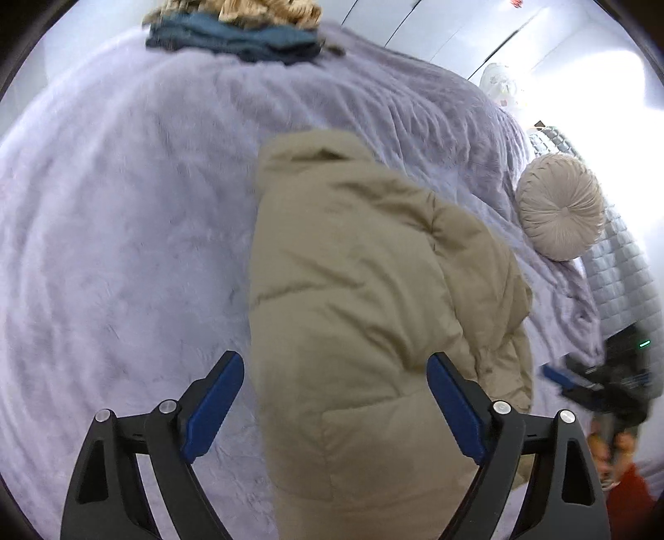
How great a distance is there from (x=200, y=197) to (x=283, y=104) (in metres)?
0.183

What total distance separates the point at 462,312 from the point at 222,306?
20.0 centimetres

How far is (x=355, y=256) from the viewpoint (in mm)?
158

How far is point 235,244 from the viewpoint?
23.5 centimetres

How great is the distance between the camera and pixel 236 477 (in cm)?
16.2

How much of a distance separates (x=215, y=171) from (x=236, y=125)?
7.5 centimetres

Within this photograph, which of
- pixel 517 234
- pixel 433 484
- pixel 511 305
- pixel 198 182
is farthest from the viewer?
pixel 517 234

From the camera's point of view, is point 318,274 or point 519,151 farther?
point 519,151

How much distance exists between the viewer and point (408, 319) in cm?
15.1

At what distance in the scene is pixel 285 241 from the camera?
0.171 m

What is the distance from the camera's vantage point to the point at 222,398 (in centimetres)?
8.3

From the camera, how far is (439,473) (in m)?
0.126

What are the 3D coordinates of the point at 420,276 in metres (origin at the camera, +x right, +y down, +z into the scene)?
(0.057, -0.005, 0.165)

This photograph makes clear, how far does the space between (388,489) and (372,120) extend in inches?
19.08

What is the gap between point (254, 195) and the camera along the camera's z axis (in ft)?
0.845

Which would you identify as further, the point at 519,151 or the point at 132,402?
the point at 519,151

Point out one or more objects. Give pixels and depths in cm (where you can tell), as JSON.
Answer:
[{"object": "beige puffer jacket", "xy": [365, 299], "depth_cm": 14.9}, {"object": "grey quilted headboard", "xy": [623, 270]}, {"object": "lavender bed cover", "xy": [124, 232], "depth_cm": 17.8}, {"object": "round beige cushion", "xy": [560, 212]}]

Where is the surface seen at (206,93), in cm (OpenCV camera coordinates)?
(-16.3, -24.4, 23.0)
